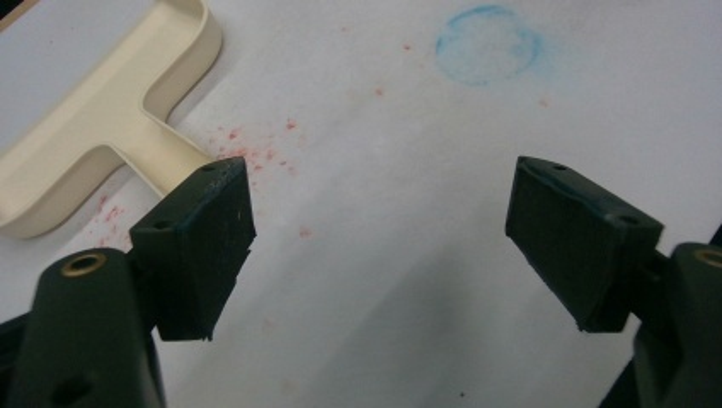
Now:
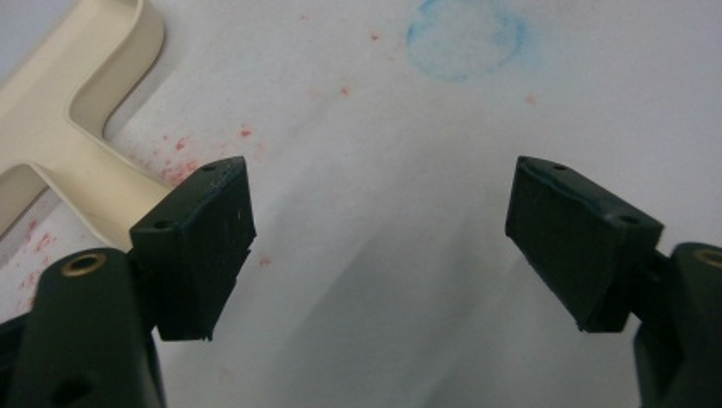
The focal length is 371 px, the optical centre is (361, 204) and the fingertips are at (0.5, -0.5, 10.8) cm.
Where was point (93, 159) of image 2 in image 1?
[162, 143]
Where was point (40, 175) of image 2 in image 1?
[118, 154]
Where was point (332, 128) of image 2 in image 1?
[367, 123]
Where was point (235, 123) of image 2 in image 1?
[282, 117]
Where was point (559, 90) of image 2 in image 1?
[569, 95]
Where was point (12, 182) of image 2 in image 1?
[92, 160]
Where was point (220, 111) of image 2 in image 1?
[269, 107]
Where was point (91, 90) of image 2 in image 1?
[159, 88]
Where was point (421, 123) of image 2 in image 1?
[446, 120]
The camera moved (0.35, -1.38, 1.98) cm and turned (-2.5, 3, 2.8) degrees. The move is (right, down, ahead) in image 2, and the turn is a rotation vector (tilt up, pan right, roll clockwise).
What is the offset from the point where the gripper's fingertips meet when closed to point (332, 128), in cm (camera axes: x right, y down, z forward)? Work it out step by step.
In image 1: (367, 123)
Lens distortion: small
Corrected for the turn = (367, 123) rotated by (2.5, -3, -2.8) degrees = (343, 106)
Shift in y = 106 - 128 = -22 px
Pixels from centre = 106 - 204 = -98 px
Depth = (focal length · move down - pixels from centre · move ahead) / shift = (371 · (-1.38) - (-98) · 1.98) / (-22) = (-511.98 - (-194.04)) / (-22) = -317.94 / (-22) = 14.5 cm
Right of the camera = (x - centre x) · depth / focal length = (332 - 361) · 14.5 / 371 = -1.1 cm
Down from the camera = (y - centre y) · depth / focal length = (128 - 204) · 14.5 / 371 = -3.0 cm
Offset = (right, down, depth) - fingertips = (-1.1, -3.0, 14.5) - (0.5, -0.5, 10.8) = (-1.6, -2.5, 3.7) cm
Would the fingertips close on that exact spot? no
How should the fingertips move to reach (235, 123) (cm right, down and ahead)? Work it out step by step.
In image 1: (282, 117)
Lens distortion: small
Corrected for the turn = (282, 117) rotated by (2.5, -3, -2.8) degrees = (256, 103)
Shift in x = 256 - 235 = 21 px
Pixels from centre = 256 - 361 = -105 px
Depth = (focal length · move right - pixels from centre · move ahead) / shift = (371 · 0.35 - (-105) · 1.98) / 21 = (129.85 - (-207.9)) / 21 = 337.75 / 21 = 16.1 cm
Right of the camera = (x - centre x) · depth / focal length = (235 - 361) · 16.1 / 371 = -5.5 cm
Down from the camera = (y - centre y) · depth / focal length = (123 - 204) · 16.1 / 371 = -3.5 cm
Offset = (right, down, depth) - fingertips = (-5.5, -3.5, 16.1) - (0.5, -0.5, 10.8) = (-6.0, -3.0, 5.3) cm
Would the fingertips close on that exact spot? no
